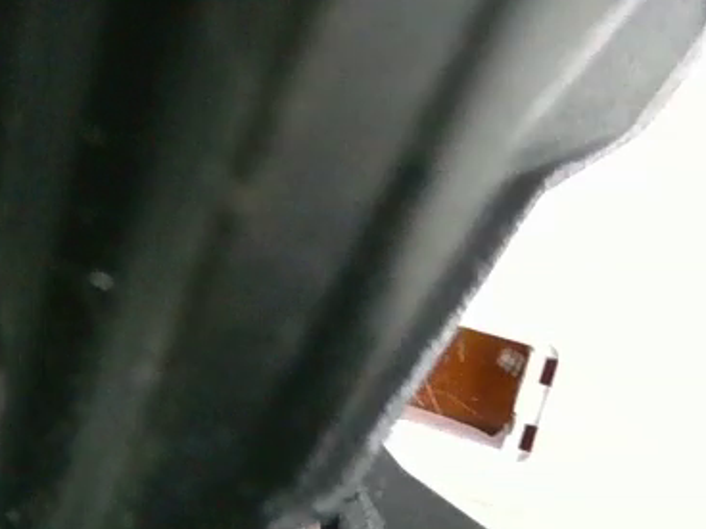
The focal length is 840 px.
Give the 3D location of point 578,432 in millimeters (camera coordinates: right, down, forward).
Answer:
(48, 36, 181)

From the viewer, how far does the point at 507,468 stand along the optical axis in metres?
0.185

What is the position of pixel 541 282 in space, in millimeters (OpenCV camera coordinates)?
(39, 4, 179)

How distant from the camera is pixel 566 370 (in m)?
0.180

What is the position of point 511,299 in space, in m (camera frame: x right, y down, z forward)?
(0.033, 0.008, 0.181)

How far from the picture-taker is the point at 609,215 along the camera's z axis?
0.577ft

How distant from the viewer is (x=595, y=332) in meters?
0.178

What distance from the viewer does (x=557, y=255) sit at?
0.585 ft

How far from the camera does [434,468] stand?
0.617 feet

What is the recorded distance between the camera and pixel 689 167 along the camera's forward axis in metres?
0.172

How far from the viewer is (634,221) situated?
0.574 ft

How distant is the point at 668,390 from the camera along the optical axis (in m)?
0.177
